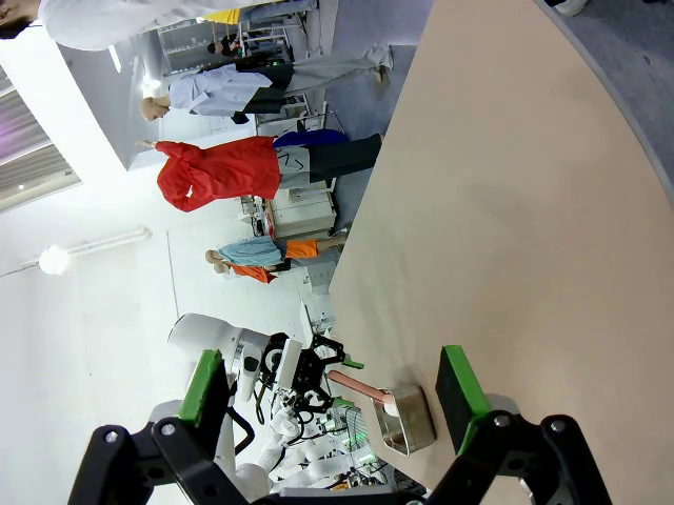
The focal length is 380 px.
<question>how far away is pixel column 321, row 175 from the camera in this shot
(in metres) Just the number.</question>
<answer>2.463</answer>
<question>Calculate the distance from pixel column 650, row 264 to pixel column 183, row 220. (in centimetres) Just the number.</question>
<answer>508.8</answer>
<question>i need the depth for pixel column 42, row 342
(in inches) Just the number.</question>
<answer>152.4</answer>
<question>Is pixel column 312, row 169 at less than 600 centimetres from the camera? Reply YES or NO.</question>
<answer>YES</answer>
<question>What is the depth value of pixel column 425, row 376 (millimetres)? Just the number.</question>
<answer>586</answer>
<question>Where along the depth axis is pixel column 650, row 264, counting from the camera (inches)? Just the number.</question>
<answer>7.0</answer>
